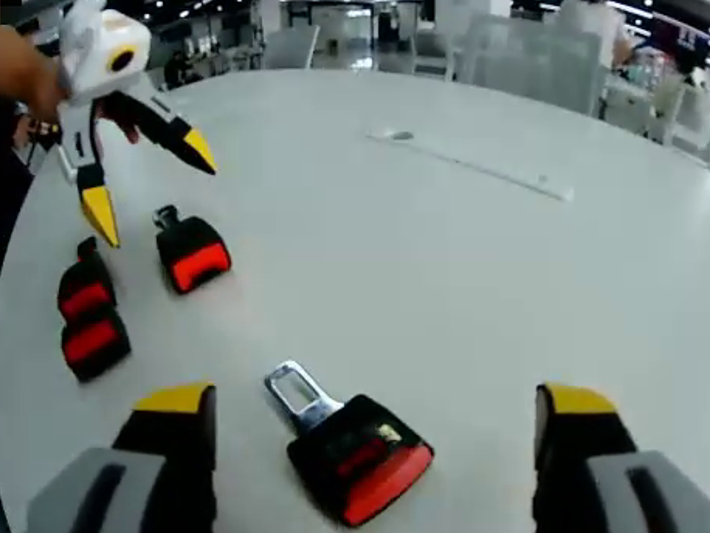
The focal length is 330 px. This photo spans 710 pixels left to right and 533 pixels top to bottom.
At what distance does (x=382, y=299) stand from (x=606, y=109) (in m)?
2.773

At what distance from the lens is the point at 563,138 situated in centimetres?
49.3

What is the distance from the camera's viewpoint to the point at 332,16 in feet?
15.638

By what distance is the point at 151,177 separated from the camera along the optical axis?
0.411 meters

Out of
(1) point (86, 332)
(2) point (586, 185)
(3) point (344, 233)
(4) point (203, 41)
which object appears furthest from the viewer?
(4) point (203, 41)

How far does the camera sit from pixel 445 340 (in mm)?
190

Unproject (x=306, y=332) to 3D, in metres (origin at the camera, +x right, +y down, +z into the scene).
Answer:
(-0.030, 0.041, 0.199)

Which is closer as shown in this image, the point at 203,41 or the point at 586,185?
the point at 586,185

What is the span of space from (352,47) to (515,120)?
5.816 m

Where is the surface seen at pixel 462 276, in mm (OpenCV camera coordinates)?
(79, 8, 231)

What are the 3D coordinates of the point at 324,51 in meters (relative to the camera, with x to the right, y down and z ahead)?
(-0.573, -3.881, 5.020)

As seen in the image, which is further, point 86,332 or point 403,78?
point 403,78

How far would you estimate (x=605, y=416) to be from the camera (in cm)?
7.0

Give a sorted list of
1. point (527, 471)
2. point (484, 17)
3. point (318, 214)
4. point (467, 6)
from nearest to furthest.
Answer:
point (527, 471) < point (318, 214) < point (484, 17) < point (467, 6)

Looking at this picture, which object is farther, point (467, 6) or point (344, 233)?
point (467, 6)

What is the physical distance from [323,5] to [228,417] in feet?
22.834

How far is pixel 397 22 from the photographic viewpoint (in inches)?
183.03

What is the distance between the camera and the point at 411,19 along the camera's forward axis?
14.709 ft

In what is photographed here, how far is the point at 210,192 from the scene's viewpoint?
350 millimetres

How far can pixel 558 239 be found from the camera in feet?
0.856

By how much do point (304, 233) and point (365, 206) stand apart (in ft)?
0.221

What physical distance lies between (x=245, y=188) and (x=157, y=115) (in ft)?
0.466

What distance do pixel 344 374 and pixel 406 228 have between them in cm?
14.7
